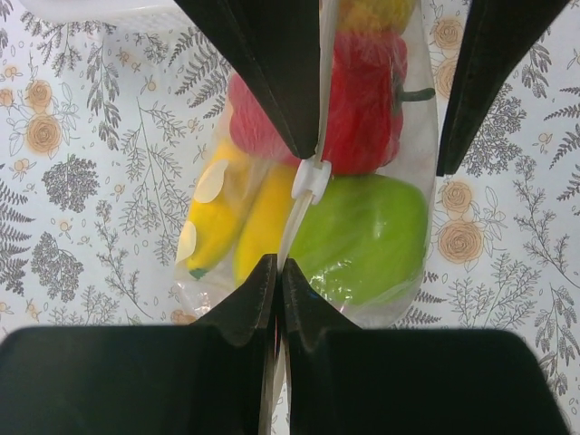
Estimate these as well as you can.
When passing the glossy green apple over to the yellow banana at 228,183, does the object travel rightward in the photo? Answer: no
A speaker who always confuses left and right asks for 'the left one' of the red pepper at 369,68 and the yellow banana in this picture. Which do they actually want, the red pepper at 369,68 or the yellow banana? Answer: the red pepper
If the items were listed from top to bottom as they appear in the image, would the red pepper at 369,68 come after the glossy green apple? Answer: no
